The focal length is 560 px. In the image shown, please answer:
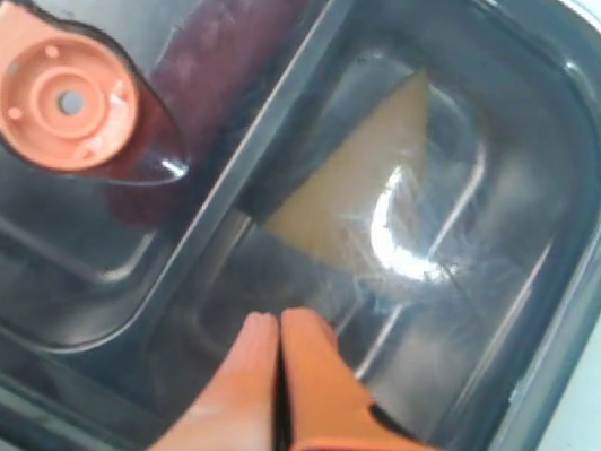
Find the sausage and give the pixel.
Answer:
(224,48)

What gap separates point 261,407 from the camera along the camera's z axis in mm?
81

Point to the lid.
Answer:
(460, 330)

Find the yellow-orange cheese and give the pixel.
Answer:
(353,188)

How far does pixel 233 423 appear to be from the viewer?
0.08 metres

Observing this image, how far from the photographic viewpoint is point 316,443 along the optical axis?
7.2 cm

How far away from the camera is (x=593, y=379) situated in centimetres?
19.3

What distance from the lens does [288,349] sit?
0.10 metres

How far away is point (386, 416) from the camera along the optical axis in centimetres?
7.9

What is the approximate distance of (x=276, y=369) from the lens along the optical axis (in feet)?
0.32

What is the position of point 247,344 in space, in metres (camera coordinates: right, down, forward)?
(-0.009, 0.021, 0.100)

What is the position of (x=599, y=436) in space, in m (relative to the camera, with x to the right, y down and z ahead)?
(0.100, 0.071, 0.196)

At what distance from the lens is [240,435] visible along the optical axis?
0.07 metres
